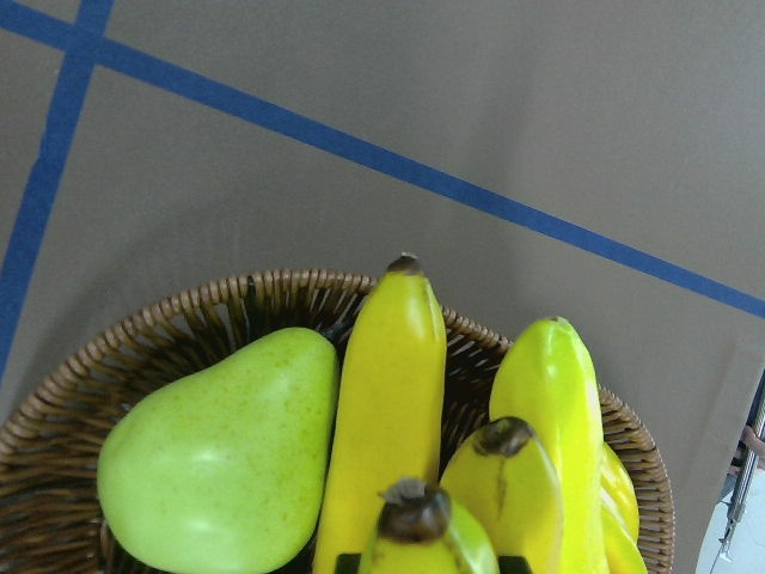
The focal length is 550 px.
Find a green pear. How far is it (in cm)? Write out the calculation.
Location: (213, 465)
Opposite edges: (111, 431), (326, 462)
Apparent size = √((326 - 111)² + (462 - 431)²) = 217 px
True size ≈ 7.0 cm
Depth = focal length × true size / apparent size = 550 × 7.0 / 217 = 17.7 cm
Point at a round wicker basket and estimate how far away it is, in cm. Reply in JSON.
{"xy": [54, 531], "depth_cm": 20.5}
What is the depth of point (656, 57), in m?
0.282
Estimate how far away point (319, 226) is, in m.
0.238
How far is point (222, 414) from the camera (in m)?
0.175
